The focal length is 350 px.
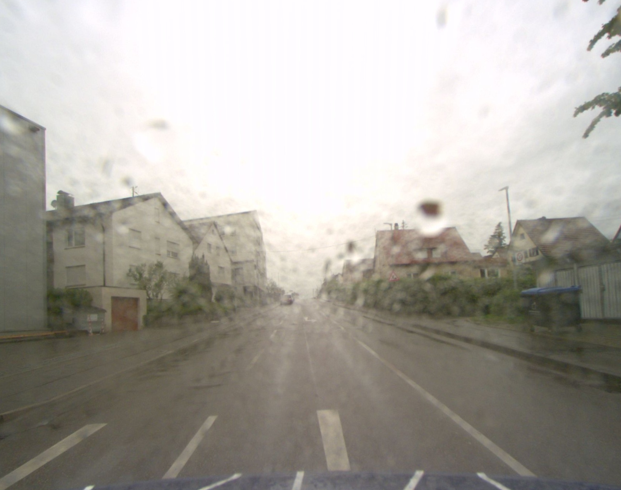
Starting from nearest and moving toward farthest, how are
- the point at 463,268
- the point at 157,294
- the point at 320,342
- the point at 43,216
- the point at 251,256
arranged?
1. the point at 320,342
2. the point at 43,216
3. the point at 157,294
4. the point at 463,268
5. the point at 251,256

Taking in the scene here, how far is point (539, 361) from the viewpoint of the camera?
23.7ft

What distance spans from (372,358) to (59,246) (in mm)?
26191

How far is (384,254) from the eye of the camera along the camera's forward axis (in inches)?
1834

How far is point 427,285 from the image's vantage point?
21917mm

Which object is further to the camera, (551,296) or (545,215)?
(545,215)

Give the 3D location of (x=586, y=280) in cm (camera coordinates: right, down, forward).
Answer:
(852, 115, 1108)

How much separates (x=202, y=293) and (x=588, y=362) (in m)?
25.1

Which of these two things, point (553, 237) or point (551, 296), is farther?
point (553, 237)

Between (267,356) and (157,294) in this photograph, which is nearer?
(267,356)

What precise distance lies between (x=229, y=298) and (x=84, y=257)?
39.5 ft

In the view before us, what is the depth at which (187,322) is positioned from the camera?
74.5 ft

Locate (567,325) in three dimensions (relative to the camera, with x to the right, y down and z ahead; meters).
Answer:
(6.90, 2.20, 9.44)

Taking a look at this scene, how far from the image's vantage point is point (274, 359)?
29.7ft

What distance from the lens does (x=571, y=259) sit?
11.7 meters

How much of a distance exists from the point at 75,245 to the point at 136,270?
4.44 metres

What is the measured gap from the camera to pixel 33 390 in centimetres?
644

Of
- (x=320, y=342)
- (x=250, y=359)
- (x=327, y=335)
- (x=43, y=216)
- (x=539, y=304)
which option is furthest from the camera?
(x=43, y=216)

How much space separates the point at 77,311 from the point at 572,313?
816 inches

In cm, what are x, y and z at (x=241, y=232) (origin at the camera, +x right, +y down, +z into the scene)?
(-1178, -178, 6024)

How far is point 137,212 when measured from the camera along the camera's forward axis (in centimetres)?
2713

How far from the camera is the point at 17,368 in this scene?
845 cm

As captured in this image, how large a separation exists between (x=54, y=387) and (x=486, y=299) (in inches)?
835
